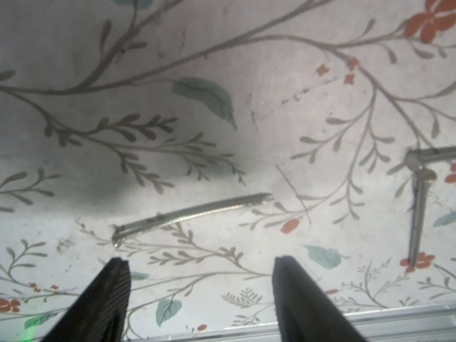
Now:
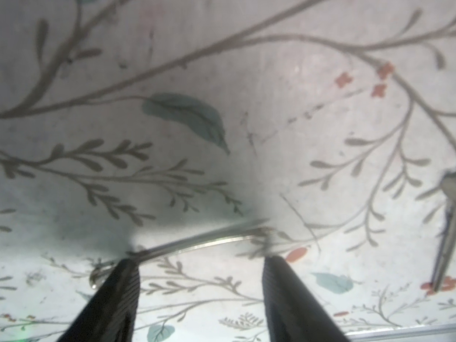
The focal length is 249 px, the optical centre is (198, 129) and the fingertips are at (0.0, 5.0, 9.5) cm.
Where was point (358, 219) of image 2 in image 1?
[341, 192]
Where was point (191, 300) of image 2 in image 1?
[198, 272]
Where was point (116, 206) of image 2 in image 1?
[143, 173]
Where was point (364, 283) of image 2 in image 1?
[350, 258]
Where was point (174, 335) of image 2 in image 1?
[181, 312]
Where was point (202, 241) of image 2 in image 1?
[211, 209]
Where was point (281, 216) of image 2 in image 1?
[277, 187]
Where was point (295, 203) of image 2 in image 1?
[288, 174]
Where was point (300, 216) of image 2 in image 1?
[292, 187]
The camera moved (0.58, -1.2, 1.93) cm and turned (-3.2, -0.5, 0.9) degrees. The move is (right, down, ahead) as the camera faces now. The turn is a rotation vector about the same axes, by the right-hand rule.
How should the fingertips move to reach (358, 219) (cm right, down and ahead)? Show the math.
Same point in image 1: (341, 192)
Lens distortion: small
With the camera's turn undone = (341, 192) rotated by (3.2, 0.5, -0.9) degrees = (343, 175)
Parallax in y = 175 − 219 = -44 px
Pixels from centre = 175 − 129 = 46 px
Depth = (focal length × move down − pixels from centre × move ahead) / parallax = (249 × (-1.2) − 46 × 1.93) / (-44) = (-298.8 − 88.78) / (-44) = -387.58 / (-44) = 8.8 cm
Right of the camera ≈ 5.7 cm
Down from the camera ≈ 3.0 cm
From the fingertips = (right, down, depth) − fingertips = (5.7, 3.0, 8.8) − (0.0, 5.0, 9.5) = (5.7, -2.0, -0.7) cm
Is that point where the fingertips would close? no
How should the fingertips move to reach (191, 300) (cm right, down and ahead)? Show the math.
Same point in image 1: (198, 272)
Lens distortion: small
With the camera's turn undone = (198, 272) rotated by (3.2, 0.5, -0.9) degrees = (202, 254)
Parallax in y = 254 − 300 = -46 px
Pixels from centre = 254 − 129 = 125 px
Depth = (focal length × move down − pixels from centre × move ahead) / parallax = (249 × (-1.2) − 125 × 1.93) / (-46) = (-298.8 − 241.25) / (-46) = -540.05 / (-46) = 11.7 cm
Right of the camera ≈ -0.3 cm
Down from the camera ≈ 7.5 cm
From the fingertips = (right, down, depth) − fingertips = (-0.3, 7.5, 11.7) − (0.0, 5.0, 9.5) = (-0.3, 2.5, 2.2) cm
Is that point where the fingertips would close? no
